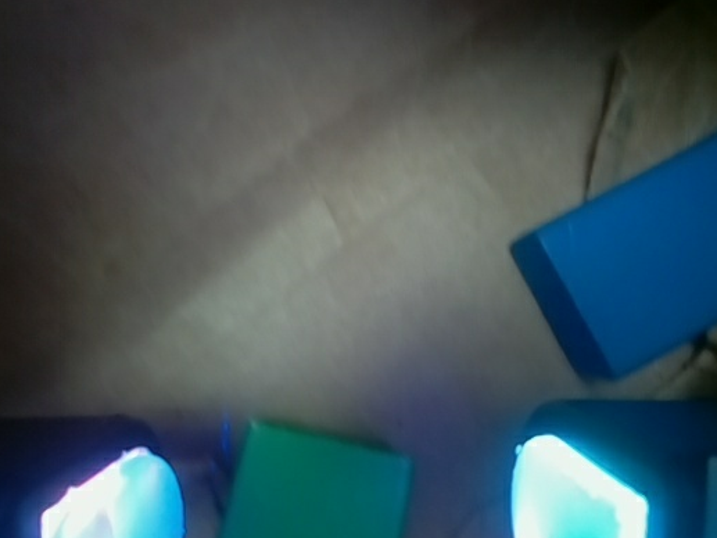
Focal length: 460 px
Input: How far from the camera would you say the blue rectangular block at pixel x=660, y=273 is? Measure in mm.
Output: 79 millimetres.
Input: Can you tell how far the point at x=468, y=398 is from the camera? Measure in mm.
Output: 90 millimetres.
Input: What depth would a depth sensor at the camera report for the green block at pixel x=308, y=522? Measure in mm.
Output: 72 millimetres.
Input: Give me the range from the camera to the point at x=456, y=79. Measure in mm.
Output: 97 millimetres.
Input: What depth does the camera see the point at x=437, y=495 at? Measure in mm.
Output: 87 millimetres.
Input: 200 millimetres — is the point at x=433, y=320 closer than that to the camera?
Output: Yes.
